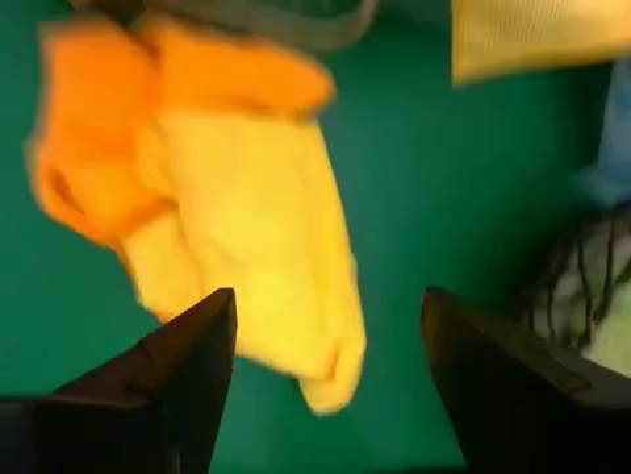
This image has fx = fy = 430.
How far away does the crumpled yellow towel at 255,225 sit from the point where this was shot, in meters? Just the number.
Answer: 0.255
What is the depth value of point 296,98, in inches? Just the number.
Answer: 10.1
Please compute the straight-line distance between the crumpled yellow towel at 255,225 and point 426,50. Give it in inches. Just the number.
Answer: 7.3
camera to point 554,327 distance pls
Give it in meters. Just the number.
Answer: 0.319
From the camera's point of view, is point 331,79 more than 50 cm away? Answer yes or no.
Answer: no
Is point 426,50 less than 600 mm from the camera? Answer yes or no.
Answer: yes
